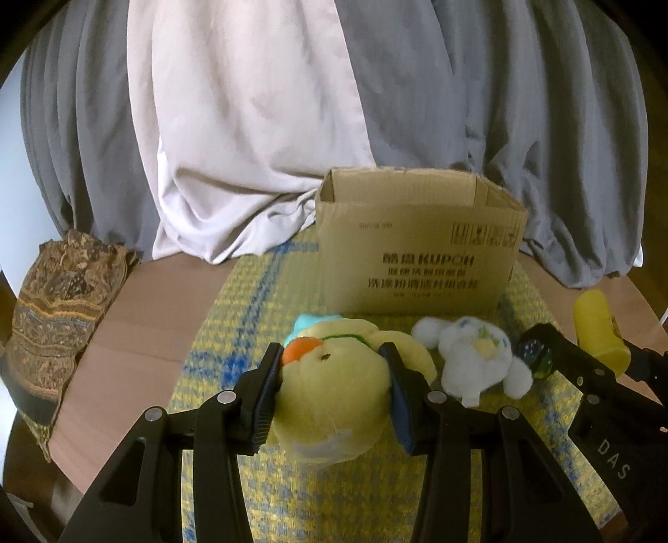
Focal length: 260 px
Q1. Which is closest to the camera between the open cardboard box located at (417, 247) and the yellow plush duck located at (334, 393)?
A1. the yellow plush duck

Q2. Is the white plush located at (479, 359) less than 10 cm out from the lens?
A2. no

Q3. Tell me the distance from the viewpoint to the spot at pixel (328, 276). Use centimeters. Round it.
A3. 29 cm

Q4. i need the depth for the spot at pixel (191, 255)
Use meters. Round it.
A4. 0.51 m

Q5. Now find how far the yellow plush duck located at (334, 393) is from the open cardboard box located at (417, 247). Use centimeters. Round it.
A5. 20 cm

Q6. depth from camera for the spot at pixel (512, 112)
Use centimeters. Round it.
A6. 27 cm

